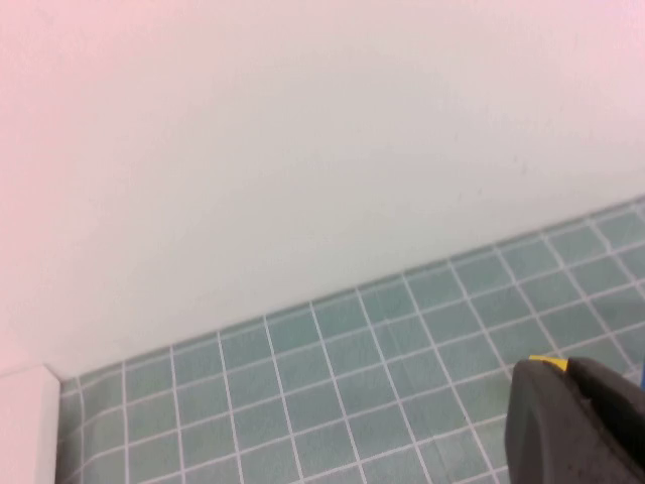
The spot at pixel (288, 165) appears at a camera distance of 51.9 centimeters.
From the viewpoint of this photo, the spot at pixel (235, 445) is 55.3 centimeters away.
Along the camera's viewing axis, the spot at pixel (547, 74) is 52.3 centimeters out.
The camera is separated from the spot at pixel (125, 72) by 42.1 centimeters.
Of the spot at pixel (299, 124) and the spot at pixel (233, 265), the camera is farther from the spot at pixel (233, 265).
